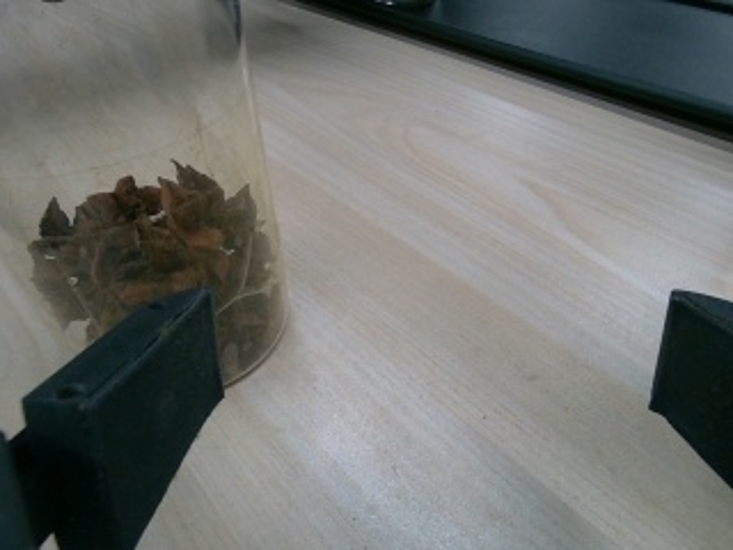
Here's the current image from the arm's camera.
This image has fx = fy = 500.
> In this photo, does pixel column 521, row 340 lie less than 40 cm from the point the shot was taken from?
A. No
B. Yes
B
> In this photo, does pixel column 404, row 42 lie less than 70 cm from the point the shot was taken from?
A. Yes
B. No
A
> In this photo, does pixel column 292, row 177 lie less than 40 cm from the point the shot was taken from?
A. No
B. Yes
B
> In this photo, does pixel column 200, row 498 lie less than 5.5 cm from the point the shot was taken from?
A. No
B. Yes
A
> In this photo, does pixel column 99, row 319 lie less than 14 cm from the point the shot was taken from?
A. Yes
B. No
A
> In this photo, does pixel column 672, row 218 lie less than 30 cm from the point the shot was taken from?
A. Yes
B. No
A
